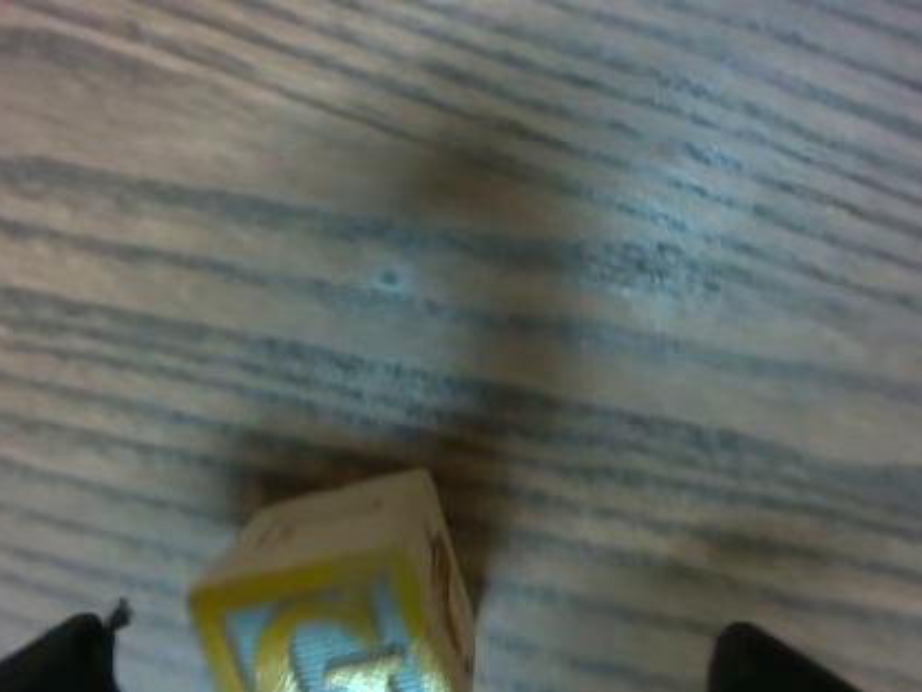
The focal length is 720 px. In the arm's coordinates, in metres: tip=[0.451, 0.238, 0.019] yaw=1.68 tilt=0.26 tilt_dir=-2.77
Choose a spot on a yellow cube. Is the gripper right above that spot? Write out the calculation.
Yellow cube: at (332, 611)
Spot straight below the gripper: (429, 658)
Offset right in the image ≈ -0.011 m
Offset up in the image ≈ 0.010 m
Image right, in the arm's axes = (cos(yaw), sin(yaw)) = (cos(1.68), sin(1.68)) = (-0.109, 0.994)
Image up, in the arm's axes = (-sin(yaw), cos(yaw)) = (-0.994, -0.109)
Move = offset right · image right + offset up · image up = -0.011 · (-0.109, 0.994) + 0.010 · (-0.994, -0.109) = (-0.009, -0.012) m
New position = tip + move = (0.451, 0.238) + (-0.009, -0.012) = (0.442, 0.226) m
Distance to move = √((-0.009)² + (-0.012)²) = 0.015 m
Lined up (within 0.02 m)? 0.015 < 0.02, so yes
